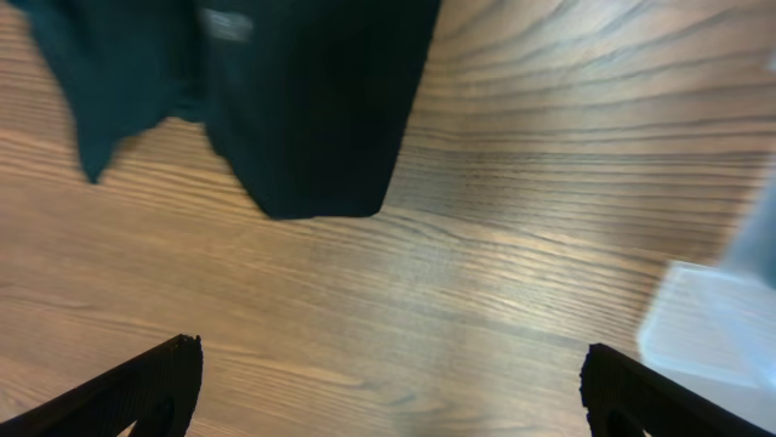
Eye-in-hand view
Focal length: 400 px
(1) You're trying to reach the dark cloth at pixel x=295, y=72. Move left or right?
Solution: left
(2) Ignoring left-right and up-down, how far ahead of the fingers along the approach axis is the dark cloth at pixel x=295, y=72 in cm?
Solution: 12.2
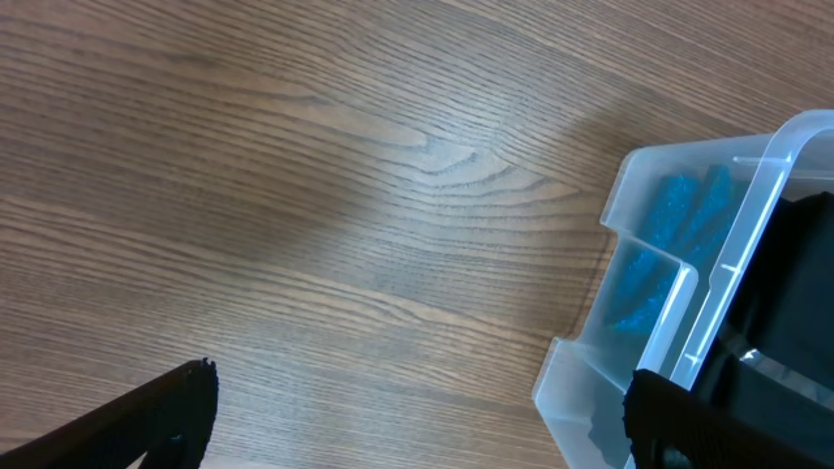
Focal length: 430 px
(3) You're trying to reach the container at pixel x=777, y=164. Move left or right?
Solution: right
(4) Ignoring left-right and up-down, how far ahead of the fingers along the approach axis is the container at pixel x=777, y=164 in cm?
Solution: 12.6
